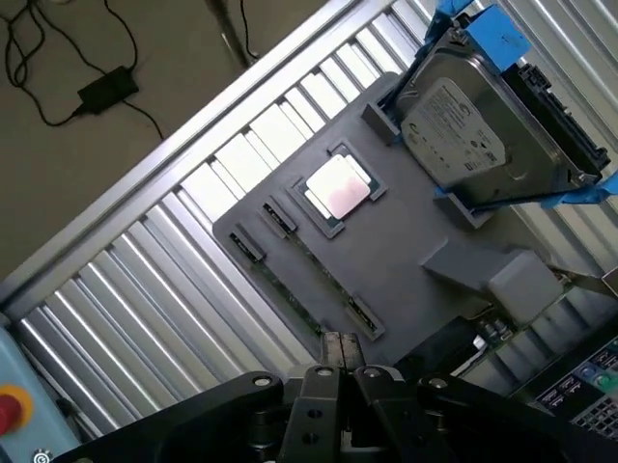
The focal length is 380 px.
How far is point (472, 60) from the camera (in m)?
0.176
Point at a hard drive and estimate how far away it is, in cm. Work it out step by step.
Pixel: (494, 137)
Edges: (427, 53), (545, 195)
Apparent size = √((545 - 427)² + (195 - 53)²) = 185 px
True size ≈ 10.0 cm
Depth = focal length · true size / apparent size = 380 · 10.0 / 185 = 20.5 cm
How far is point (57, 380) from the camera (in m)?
0.340
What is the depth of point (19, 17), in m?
1.178
